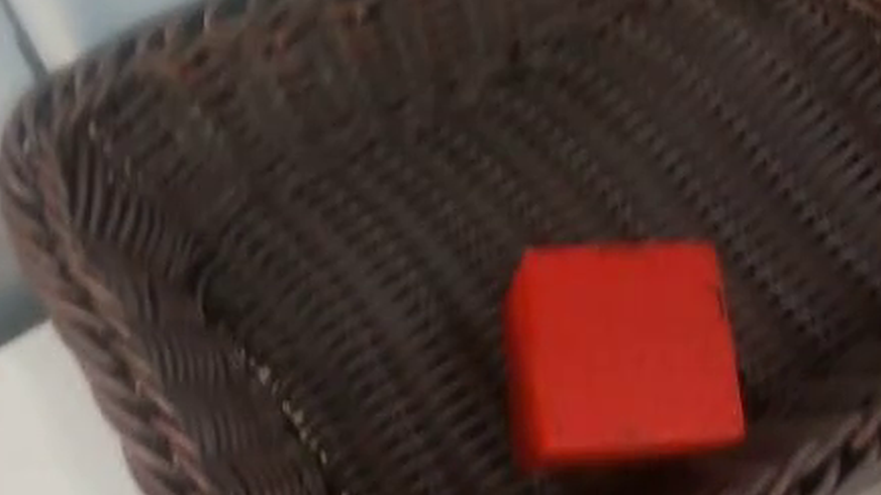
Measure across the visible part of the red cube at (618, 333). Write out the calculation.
Physical size ~ 5.1 cm
Edges: (609, 244), (632, 457)
Size in the image = sqrt((632 - 609)**2 + (457 - 244)**2) = 214 px
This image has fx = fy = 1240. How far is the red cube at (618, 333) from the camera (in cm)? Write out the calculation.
Distance = focal length * physical size / size in the image = 1240 * 5.1 / 214 = 29.6 cm
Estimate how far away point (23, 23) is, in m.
0.29
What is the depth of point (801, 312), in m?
0.35
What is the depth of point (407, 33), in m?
0.34
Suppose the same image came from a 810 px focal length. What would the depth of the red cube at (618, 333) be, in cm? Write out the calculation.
Distance = focal length * physical size / size in the image = 810 * 5.1 / 214 = 19.3 cm
